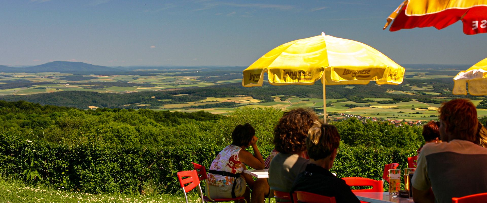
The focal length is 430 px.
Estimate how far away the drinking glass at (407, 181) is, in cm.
341.6
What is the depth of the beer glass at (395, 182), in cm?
355.3
